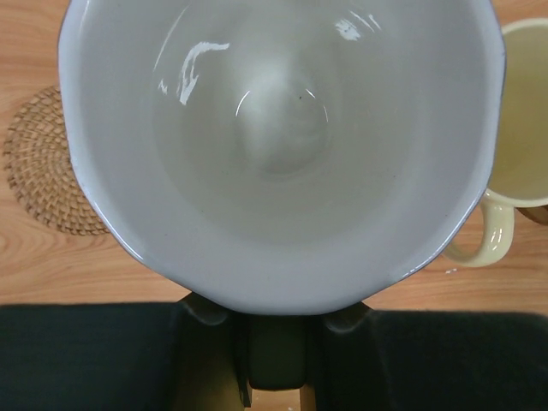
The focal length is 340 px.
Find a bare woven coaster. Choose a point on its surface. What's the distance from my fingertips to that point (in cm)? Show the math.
Where the fingertips would meet: at (277, 250), depth ≈ 14.9 cm
Bare woven coaster: at (40, 175), depth ≈ 23.5 cm
Forward = object depth − fingertip depth = 23.5 − 14.9 = 8.6 cm
Right of the fingertips ≈ -16.9 cm
Down from the fingertips ≈ -4.2 cm
Distance = √(forward² + right² + down²) = √(8.6² + (-16.9)² + (-4.2)²) = 19.4 cm
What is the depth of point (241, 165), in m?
0.108
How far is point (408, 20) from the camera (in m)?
0.084
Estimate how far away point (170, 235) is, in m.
0.080
